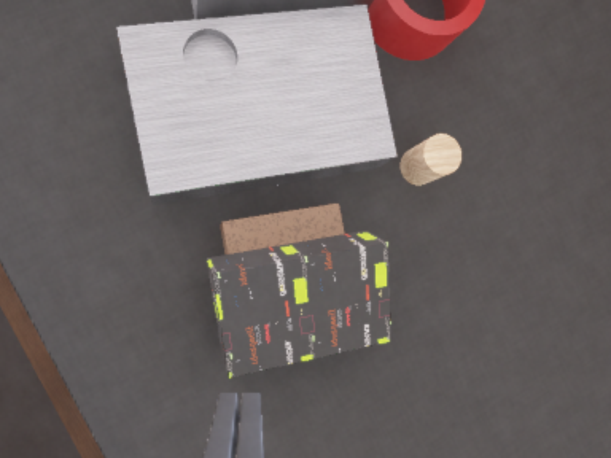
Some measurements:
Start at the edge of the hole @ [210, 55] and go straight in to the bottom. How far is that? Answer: 10 millimeters
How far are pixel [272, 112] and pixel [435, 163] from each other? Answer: 147 millimeters
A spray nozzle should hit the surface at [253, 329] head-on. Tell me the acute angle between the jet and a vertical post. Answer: 20°
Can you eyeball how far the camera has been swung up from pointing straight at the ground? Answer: 16°
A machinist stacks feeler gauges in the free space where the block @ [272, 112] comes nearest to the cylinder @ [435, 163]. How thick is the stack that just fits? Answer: 24 millimeters
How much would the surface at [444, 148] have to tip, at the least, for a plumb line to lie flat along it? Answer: 90°
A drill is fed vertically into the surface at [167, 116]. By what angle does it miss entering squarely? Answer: 0°
